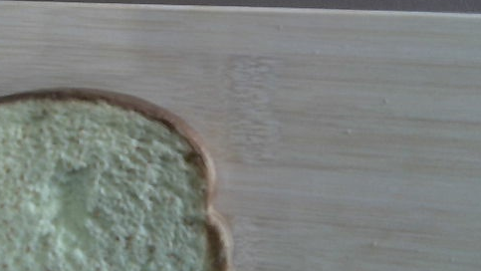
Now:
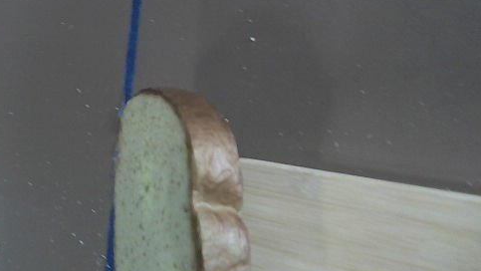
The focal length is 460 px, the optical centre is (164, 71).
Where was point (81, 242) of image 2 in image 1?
out of view
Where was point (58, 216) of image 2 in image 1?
out of view
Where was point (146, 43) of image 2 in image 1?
out of view
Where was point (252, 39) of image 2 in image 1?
out of view
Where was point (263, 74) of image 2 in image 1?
out of view
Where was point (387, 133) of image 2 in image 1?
out of view
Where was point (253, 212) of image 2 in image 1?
out of view
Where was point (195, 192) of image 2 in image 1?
moved
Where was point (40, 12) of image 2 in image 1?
out of view
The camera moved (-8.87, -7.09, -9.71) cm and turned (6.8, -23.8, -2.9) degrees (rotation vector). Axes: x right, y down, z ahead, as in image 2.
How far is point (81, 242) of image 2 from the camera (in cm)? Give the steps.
Match in image 1: out of view, so can't triangulate
Estimated depth ≈ 40.6 cm
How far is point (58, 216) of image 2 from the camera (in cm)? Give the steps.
Match in image 1: out of view, so can't triangulate
Estimated depth ≈ 42.3 cm
